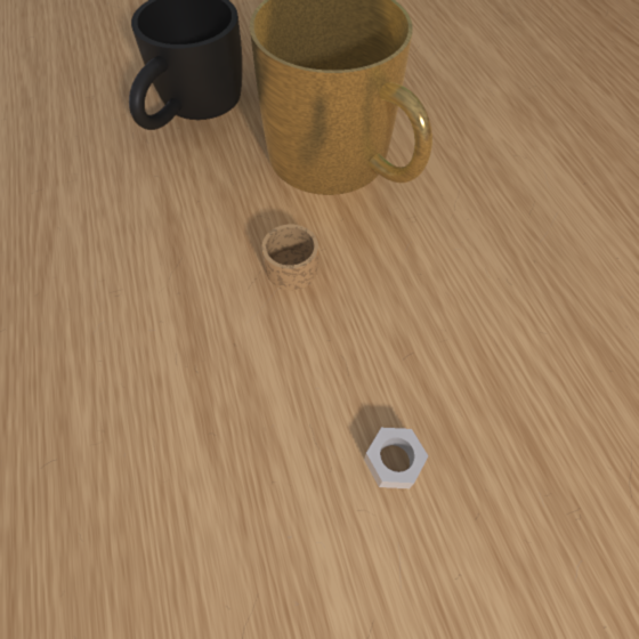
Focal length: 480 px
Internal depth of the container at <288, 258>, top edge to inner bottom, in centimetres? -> 2.1
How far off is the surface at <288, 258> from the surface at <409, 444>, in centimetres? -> 13.6
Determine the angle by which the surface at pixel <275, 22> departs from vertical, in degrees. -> 1
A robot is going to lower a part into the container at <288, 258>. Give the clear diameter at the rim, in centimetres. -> 2.8
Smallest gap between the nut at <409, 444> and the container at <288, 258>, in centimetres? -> 9.9
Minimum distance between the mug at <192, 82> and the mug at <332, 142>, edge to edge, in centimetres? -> 3.6
